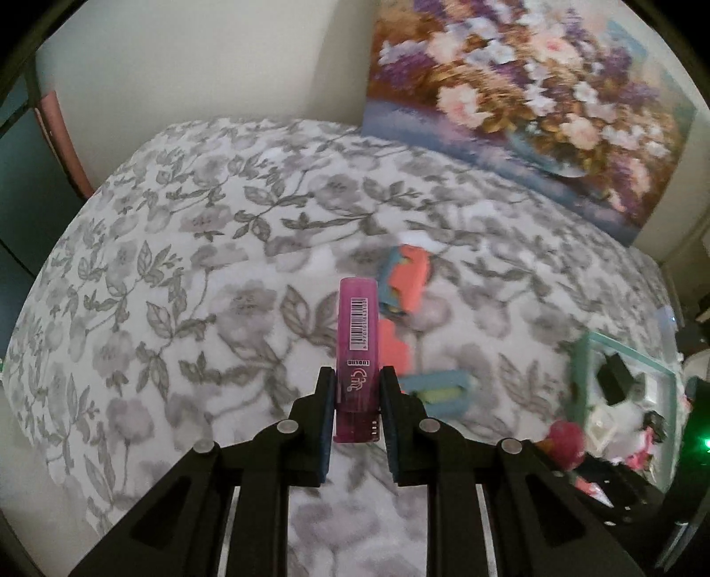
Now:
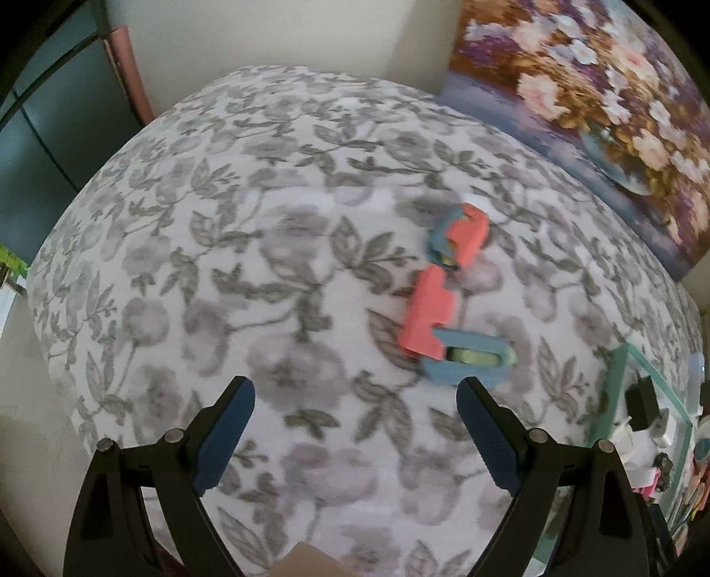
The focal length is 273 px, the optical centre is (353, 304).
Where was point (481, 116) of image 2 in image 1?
[405, 138]
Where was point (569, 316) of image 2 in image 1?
[524, 324]
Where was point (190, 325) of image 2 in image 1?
[173, 419]
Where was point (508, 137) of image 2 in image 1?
[435, 154]
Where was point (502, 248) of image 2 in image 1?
[446, 278]
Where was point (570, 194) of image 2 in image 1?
[505, 198]
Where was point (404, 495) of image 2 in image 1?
[405, 524]
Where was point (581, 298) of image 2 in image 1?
[533, 303]
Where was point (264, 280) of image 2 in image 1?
[229, 365]
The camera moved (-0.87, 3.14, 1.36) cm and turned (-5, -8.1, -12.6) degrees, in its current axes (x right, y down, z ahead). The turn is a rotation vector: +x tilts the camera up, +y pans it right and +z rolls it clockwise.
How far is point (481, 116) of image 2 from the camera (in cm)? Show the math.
Same point in image 1: (405, 138)
Lens distortion: too large to triangulate
Depth: about 32.4 cm
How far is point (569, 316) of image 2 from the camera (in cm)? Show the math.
Same point in image 1: (524, 324)
Lens distortion: too large to triangulate
Depth: about 20.8 cm
